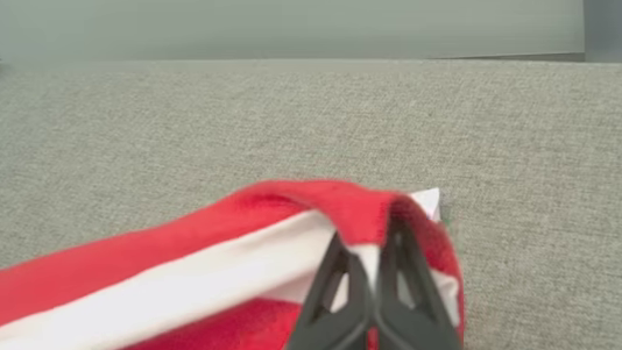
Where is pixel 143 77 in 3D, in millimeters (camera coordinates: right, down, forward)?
(-95, -56, 339)

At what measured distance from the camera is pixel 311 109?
0.25 meters

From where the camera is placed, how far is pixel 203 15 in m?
0.68

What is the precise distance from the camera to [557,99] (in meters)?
0.21

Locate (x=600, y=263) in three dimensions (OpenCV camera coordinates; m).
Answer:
(0.083, 0.025, 0.157)

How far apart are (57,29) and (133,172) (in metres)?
0.64

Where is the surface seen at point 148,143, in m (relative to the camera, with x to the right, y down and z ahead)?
(-0.077, -0.015, 0.282)

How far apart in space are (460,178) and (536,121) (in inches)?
1.49

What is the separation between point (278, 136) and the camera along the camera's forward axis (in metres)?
0.25

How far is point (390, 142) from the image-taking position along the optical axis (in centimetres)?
22.1

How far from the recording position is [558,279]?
159 mm

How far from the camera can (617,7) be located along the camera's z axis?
0.47m

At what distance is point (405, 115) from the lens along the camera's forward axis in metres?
0.23

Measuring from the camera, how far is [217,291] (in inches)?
6.74
